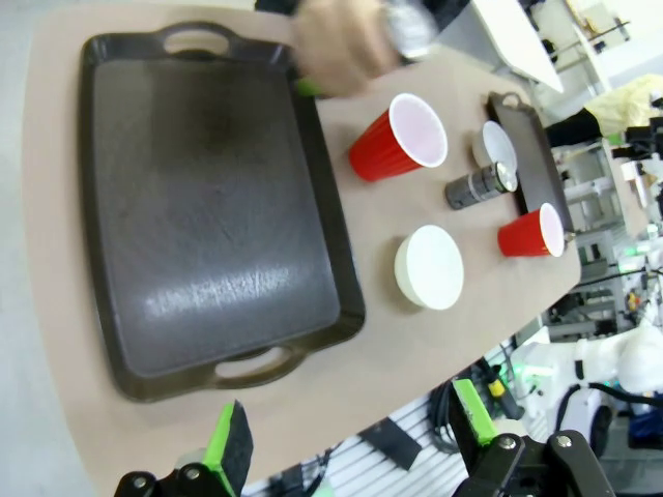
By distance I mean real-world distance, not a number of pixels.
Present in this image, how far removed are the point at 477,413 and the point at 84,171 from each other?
14.41 inches

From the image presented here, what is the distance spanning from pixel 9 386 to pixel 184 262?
0.220 m

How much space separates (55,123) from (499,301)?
729mm

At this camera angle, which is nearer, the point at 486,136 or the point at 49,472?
the point at 49,472

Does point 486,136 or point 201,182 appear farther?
point 486,136

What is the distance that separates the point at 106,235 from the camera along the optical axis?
1.040ft

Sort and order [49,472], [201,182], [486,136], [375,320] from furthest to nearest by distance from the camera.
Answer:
[486,136]
[375,320]
[201,182]
[49,472]

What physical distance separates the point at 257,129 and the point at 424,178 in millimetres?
299

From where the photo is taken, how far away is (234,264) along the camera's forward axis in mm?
391

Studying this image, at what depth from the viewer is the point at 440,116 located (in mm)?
662

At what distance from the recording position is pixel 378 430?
59.0 centimetres

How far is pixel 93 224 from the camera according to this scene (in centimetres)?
30.9

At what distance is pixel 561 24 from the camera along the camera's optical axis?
10.539 feet

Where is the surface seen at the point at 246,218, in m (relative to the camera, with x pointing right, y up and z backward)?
(-0.085, 0.041, -0.407)

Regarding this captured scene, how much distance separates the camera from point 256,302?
1.306 feet

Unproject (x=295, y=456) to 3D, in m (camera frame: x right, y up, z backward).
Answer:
(-0.031, -0.227, -0.386)

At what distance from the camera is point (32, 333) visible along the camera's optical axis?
264 mm

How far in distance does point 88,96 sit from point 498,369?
2.975ft

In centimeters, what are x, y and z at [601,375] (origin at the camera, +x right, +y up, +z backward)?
(66.2, -28.3, -69.2)

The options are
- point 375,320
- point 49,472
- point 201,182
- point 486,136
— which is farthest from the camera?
point 486,136

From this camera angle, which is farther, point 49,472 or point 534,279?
point 534,279

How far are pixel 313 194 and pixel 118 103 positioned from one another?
0.255m

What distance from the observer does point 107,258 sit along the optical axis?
315mm
